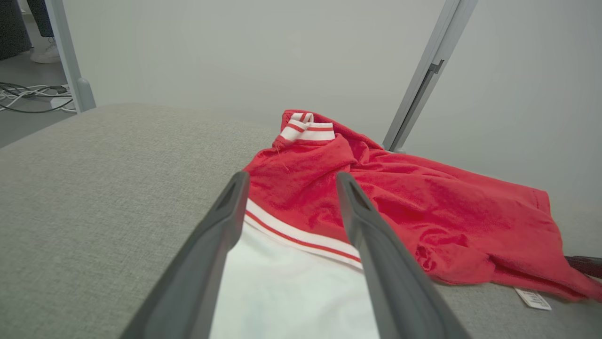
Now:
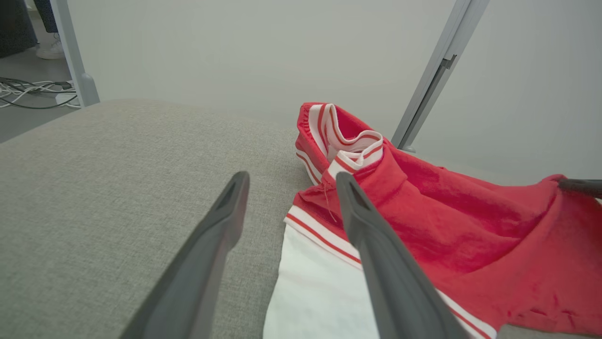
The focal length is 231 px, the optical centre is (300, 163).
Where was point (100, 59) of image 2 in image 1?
[96, 63]
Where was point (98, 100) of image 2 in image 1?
[94, 105]
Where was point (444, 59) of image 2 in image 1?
[432, 64]
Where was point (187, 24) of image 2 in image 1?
[183, 30]
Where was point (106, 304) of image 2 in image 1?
[111, 295]
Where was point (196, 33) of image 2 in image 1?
[192, 39]
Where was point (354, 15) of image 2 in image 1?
[345, 22]
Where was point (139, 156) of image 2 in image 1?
[138, 158]
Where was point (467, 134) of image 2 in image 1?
[456, 136]
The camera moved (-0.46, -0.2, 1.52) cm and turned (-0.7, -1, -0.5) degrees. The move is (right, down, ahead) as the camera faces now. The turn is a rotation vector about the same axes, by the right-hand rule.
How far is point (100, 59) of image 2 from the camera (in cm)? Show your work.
In image 1: (96, 63)
Lens distortion: too large to triangulate
Depth by eye ≈ 66.3 cm
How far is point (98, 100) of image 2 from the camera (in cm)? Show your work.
In image 1: (94, 105)
Lens distortion: too large to triangulate
Depth by eye ≈ 75.1 cm
